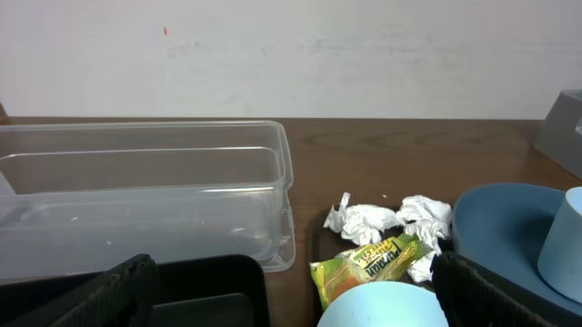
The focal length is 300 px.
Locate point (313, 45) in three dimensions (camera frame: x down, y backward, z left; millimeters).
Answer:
(-221, -552, -37)

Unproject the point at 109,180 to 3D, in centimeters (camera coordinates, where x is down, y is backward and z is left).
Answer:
(2.3, -41.2, 25.8)

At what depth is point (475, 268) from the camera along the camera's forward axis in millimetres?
78

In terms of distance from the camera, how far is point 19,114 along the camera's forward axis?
60.9cm

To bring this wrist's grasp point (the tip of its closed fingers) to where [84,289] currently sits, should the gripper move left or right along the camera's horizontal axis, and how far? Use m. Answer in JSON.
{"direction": "left", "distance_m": 0.047}

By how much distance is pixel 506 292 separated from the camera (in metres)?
0.066

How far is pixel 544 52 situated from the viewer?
56.3cm

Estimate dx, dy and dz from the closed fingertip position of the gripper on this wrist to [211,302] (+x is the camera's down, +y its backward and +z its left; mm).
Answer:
(89, -165, 71)

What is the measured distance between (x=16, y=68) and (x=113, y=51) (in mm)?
195

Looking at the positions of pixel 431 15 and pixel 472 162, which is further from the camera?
pixel 431 15

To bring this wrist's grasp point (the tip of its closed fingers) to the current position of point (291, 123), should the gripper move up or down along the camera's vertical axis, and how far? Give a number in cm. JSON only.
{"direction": "up", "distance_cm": 11.4}

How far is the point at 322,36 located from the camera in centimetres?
54.4

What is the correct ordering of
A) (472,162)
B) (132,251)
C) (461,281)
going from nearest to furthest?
(461,281) → (132,251) → (472,162)

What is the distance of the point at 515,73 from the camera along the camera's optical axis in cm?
58.3

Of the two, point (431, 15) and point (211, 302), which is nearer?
point (211, 302)

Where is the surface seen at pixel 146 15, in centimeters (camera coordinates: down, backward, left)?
(-26.4, -52.1, 26.1)

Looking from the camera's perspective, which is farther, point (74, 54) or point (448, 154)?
point (74, 54)

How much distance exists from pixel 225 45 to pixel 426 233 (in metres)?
0.467

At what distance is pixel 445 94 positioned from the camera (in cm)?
60.4

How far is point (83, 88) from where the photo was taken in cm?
58.4

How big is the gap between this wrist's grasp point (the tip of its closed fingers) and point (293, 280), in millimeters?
202

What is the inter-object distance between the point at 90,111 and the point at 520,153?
83.0 centimetres

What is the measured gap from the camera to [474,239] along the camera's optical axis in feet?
1.038

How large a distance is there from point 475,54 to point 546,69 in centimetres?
15.5

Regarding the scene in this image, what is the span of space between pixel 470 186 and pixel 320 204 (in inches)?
8.82

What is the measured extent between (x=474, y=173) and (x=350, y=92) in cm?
27.1

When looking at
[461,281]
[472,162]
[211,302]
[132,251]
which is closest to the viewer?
[461,281]
